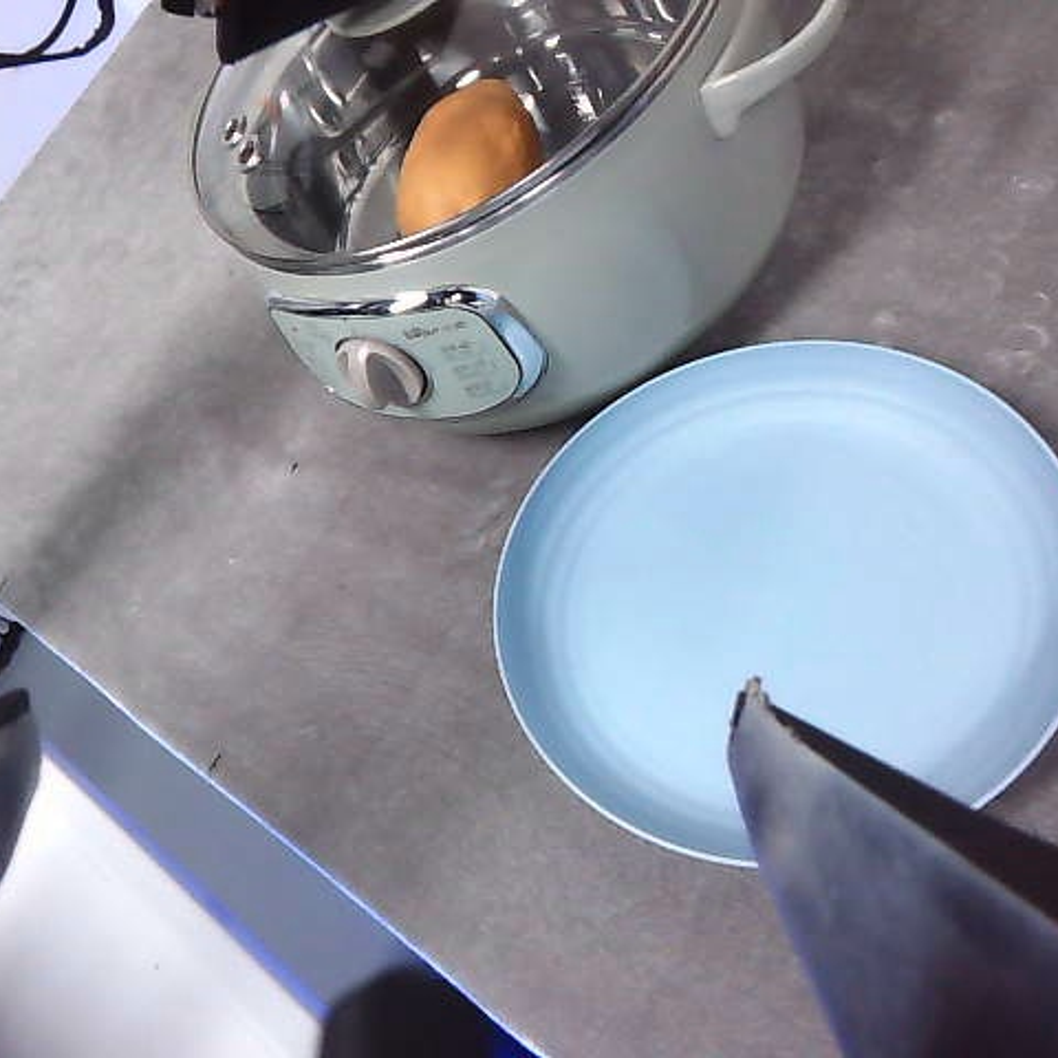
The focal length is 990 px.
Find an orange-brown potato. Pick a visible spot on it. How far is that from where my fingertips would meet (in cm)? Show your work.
Where the fingertips would meet: pixel (387, 717), depth ≈ 13.4 cm
Orange-brown potato: pixel (463, 150), depth ≈ 41.3 cm
Forward = object depth - fingertip depth = 41.3 - 13.4 = 27.9 cm
Right of the fingertips ≈ 3.2 cm
Down from the fingertips ≈ -18.1 cm
Straight-line distance = √(forward² + right² + down²) = √(27.9² + 3.2² + (-18.1)²) = 33.4 cm
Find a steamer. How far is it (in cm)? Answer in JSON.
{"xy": [591, 265], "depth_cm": 36.4}
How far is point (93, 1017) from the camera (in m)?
0.435
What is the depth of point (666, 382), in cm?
40.9
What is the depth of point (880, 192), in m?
0.430
